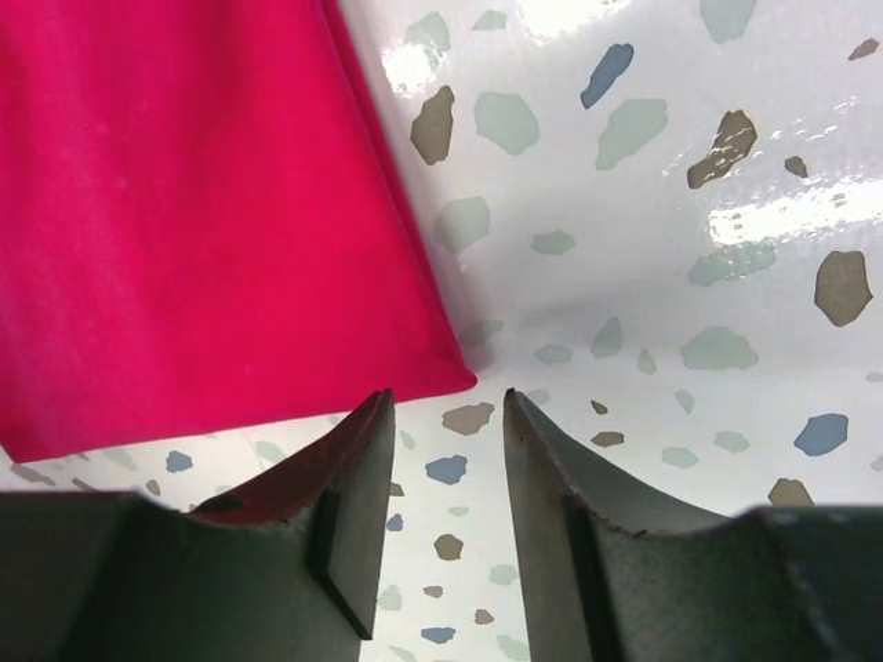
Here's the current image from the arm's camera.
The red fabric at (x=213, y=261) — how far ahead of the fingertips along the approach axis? About 5.5 centimetres.
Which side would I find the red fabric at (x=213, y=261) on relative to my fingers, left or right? Left.
